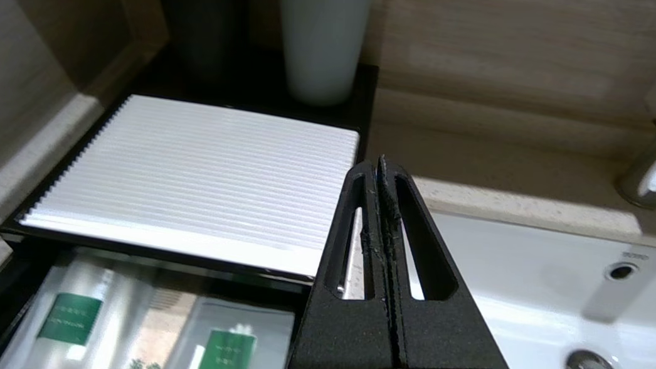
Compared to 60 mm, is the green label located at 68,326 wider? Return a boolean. false
